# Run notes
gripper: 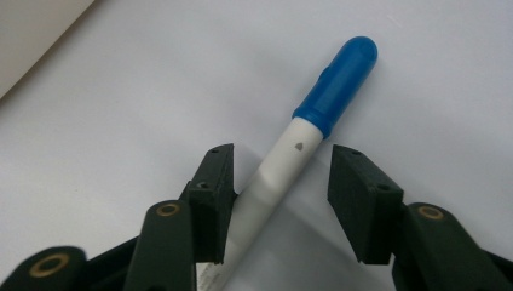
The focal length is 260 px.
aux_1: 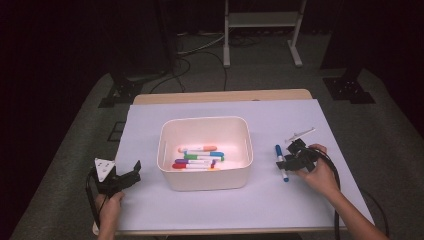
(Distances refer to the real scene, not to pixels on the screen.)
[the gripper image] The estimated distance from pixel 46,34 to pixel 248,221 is 127 millimetres.
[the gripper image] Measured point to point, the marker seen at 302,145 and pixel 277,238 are 39 millimetres apart.
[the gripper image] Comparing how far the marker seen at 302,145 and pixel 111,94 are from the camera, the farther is pixel 111,94.
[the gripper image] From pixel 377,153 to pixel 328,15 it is 73 millimetres.
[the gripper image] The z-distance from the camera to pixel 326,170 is 114 millimetres.
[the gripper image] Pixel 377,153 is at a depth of 114 millimetres.
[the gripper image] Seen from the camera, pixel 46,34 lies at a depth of 123 millimetres.
